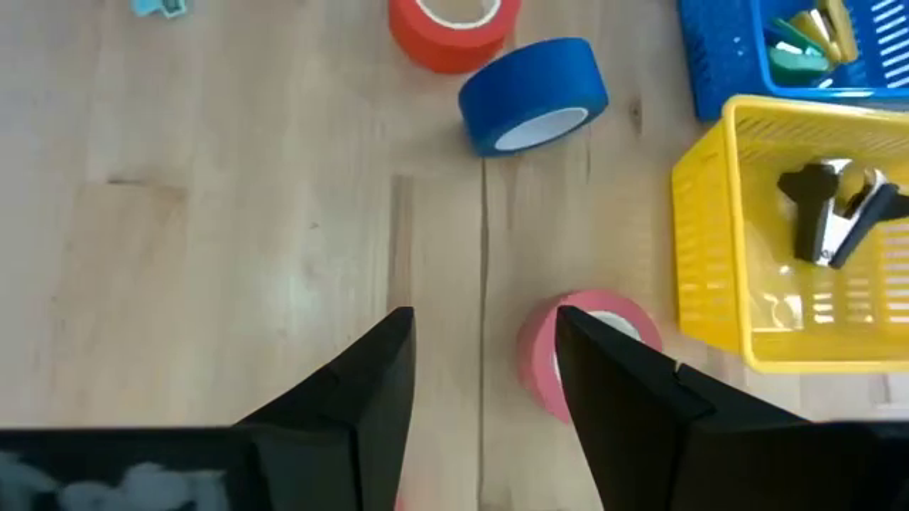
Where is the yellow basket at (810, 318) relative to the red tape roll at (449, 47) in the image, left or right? right
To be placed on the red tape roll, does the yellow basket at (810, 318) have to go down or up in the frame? up
